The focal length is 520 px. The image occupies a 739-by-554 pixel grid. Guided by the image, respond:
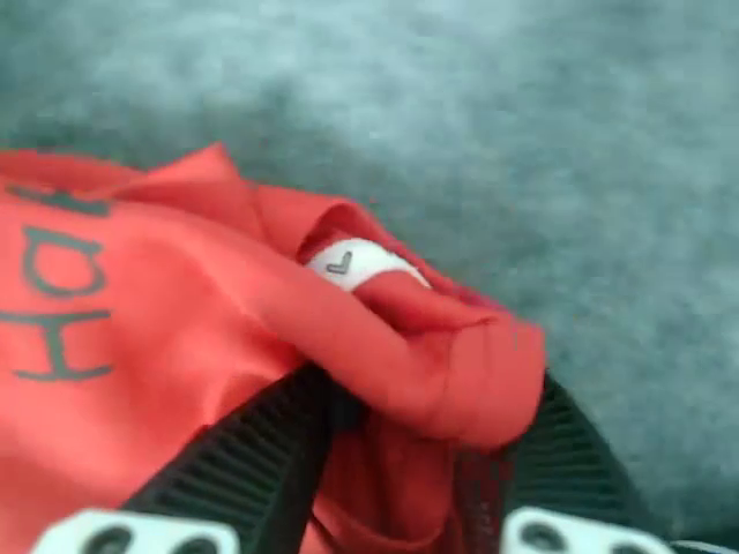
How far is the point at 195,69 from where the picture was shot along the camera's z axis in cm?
9.9

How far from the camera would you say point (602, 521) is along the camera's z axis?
0.076 metres

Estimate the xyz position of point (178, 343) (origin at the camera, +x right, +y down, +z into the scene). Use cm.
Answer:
(-3.7, 1.2, 9.5)

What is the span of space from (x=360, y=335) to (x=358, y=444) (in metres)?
0.034

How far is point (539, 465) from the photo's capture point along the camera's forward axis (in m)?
0.086

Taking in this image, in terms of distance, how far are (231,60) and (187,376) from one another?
0.197 feet

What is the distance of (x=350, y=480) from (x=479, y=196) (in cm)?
6.5

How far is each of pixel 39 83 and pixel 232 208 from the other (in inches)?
1.92

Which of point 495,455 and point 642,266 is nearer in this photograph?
point 495,455

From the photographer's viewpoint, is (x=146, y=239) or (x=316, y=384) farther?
(x=316, y=384)

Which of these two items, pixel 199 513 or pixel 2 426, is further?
pixel 2 426

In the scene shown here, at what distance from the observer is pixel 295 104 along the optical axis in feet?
0.331

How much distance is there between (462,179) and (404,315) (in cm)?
3.2

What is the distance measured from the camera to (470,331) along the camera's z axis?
9.2 cm

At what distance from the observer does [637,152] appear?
4.09 inches

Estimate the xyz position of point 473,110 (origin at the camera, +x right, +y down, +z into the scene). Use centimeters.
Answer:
(1.8, -3.2, 10.1)

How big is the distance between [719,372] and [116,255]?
132 millimetres

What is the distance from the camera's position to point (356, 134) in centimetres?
10.3

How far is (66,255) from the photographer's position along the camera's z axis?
82mm

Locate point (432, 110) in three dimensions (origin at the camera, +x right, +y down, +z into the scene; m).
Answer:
(0.010, -0.032, 0.101)

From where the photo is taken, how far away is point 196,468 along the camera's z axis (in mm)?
84
